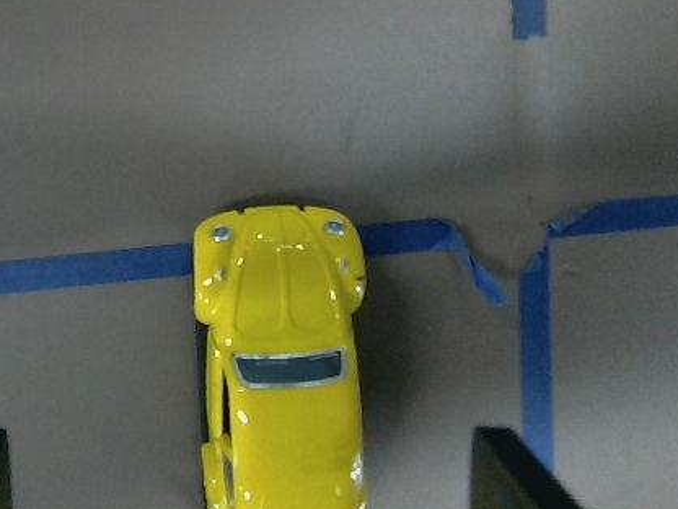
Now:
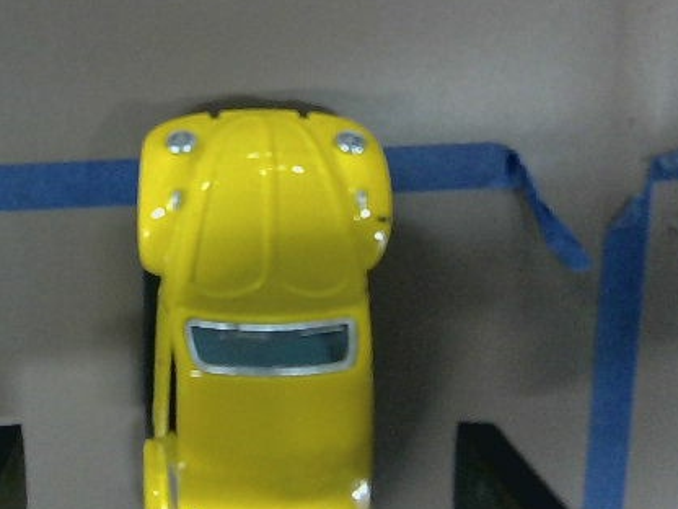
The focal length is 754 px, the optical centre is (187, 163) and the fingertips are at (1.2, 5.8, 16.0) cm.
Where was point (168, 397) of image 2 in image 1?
[222, 409]
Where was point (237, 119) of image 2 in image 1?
[257, 214]
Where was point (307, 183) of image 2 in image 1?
[306, 256]
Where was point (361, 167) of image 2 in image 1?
[342, 243]
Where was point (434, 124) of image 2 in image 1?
[393, 208]
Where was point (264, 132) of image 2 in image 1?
[276, 223]
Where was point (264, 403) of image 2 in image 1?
[288, 407]
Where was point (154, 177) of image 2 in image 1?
[204, 257]
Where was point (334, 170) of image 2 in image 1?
[324, 246]
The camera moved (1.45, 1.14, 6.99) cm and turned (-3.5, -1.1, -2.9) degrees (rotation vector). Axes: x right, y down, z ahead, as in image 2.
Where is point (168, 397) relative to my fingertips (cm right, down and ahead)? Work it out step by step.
Match in image 1: (222, 409)
Lens distortion: small
Corrected for the turn = (222, 409) rotated by (3.5, 1.1, 2.9) degrees = (225, 361)
Disparity in x = 225 - 168 = 57 px
Pixels from centre = 225 - 187 = 38 px
Depth = (focal length * move right - pixels from centre * move ahead) / disparity = (754 * 1.45 - 38 * 6.99) / 57 = (1093.3 - 265.62) / 57 = 827.68 / 57 = 14.5 cm
Right of the camera = (x - centre x) * depth / focal length = (168 - 187) * 14.5 / 754 = -0.4 cm
Down from the camera = (y - centre y) * depth / focal length = (397 - 163) * 14.5 / 754 = 4.5 cm
Offset = (right, down, depth) - fingertips = (-0.4, 4.5, 14.5) - (1.2, 5.8, 16.0) = (-1.6, -1.3, -1.5) cm
If I closed now, would that point be between the fingertips? maybe
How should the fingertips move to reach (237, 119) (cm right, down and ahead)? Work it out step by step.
Match in image 1: (257, 214)
Lens distortion: small
Corrected for the turn = (257, 214) rotated by (3.5, 1.1, 2.9) degrees = (270, 172)
Disparity in y = 172 - 119 = 53 px
Pixels from centre = 172 - 163 = 9 px
Depth = (focal length * move down - pixels from centre * move ahead) / disparity = (754 * 1.14 - 9 * 6.99) / 53 = (859.56 - 62.91) / 53 = 796.65 / 53 = 15.0 cm
Right of the camera = (x - centre x) * depth / focal length = (237 - 187) * 15.0 / 754 = 1.0 cm
Down from the camera = (y - centre y) * depth / focal length = (119 - 163) * 15.0 / 754 = -0.9 cm
Offset = (right, down, depth) - fingertips = (1.0, -0.9, 15.0) - (1.2, 5.8, 16.0) = (-0.2, -6.7, -1.0) cm
If I closed now, would that point be between the fingertips? no
